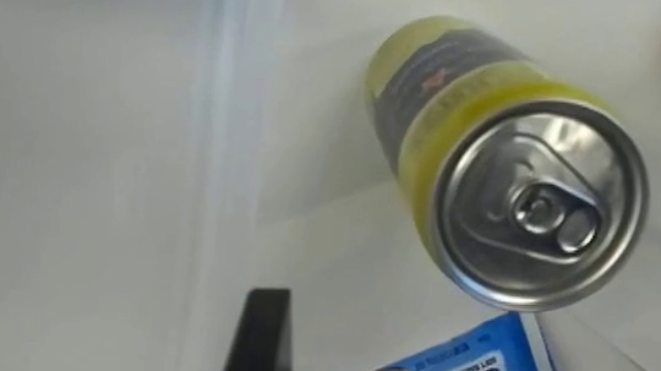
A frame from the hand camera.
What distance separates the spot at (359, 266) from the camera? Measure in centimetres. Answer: 37.0 cm
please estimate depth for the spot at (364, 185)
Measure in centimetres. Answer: 35.9 cm
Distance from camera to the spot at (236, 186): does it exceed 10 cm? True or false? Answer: True
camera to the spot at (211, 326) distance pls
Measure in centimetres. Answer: 37.3 cm
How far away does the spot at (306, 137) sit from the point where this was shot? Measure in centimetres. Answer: 35.2 cm
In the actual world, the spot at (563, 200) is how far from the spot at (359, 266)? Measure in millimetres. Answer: 167 mm
